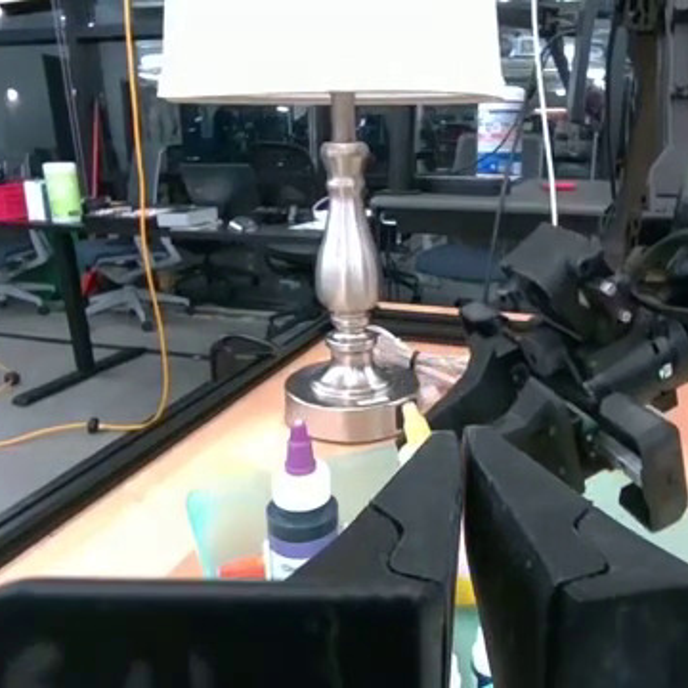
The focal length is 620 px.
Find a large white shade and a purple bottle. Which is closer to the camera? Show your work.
Large white shade: at (255, 50), depth ≈ 47.2 cm
Purple bottle: at (301, 513), depth ≈ 24.5 cm
Comparison: 24.5 < 47.2
Answer: purple bottle
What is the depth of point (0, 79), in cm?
319.0
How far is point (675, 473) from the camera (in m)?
0.254
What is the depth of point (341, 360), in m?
0.552
